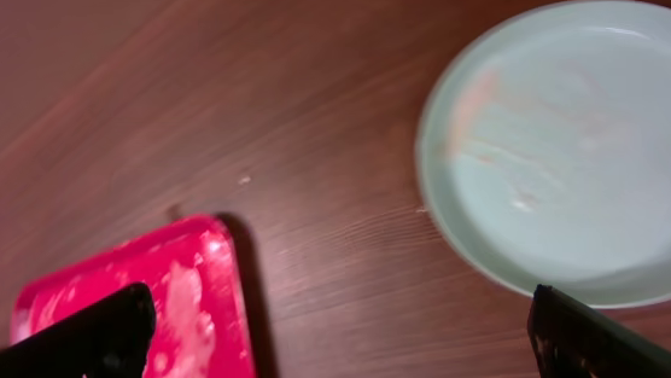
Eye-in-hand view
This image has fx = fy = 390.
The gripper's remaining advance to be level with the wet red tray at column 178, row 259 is 255 mm.
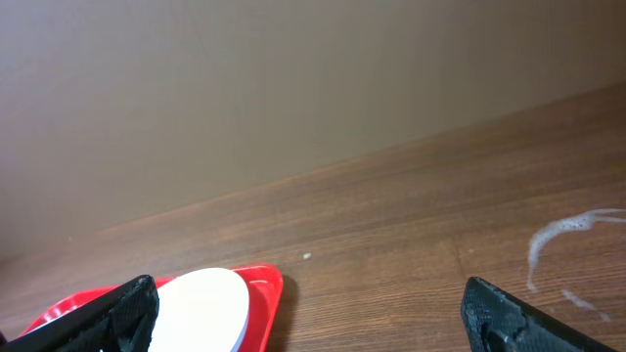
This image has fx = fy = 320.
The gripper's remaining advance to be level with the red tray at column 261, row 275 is 231 mm.
